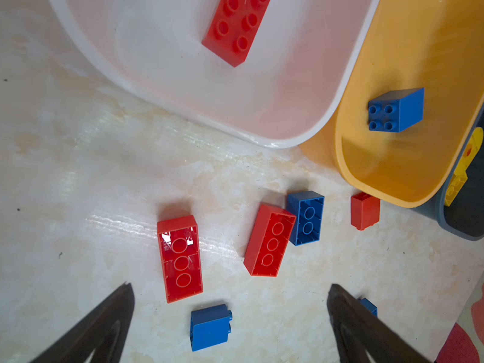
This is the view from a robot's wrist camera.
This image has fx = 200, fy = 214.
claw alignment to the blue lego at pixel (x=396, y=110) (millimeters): right by 169, up by 53
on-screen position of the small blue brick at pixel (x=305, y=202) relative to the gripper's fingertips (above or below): above
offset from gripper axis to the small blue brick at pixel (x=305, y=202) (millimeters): right by 83, down by 32
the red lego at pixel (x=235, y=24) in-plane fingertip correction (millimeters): right by 6, up by 114
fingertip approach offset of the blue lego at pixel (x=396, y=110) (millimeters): 146
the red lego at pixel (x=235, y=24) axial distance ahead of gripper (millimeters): 113
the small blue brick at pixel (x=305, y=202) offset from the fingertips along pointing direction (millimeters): 122
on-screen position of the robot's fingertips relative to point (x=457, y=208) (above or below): below
